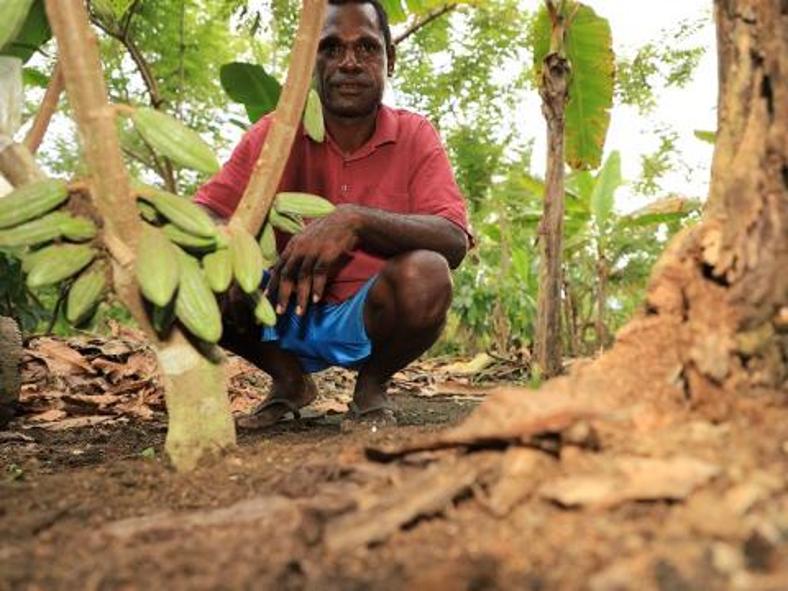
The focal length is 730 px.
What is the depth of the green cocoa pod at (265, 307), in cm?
129.6
